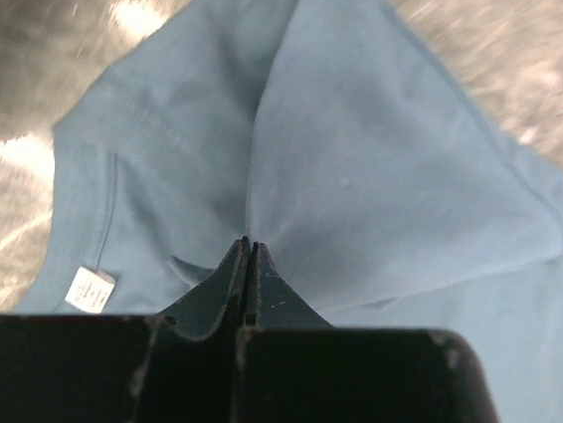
From the camera, how far is the white label at (90, 288) in cm? Just the number. 21.5
Range to the point at (280, 229) in cm? Just the number. 22.7
In this picture, how far from the camera is the cloth at (369, 160) in cm? Just the number. 23.0
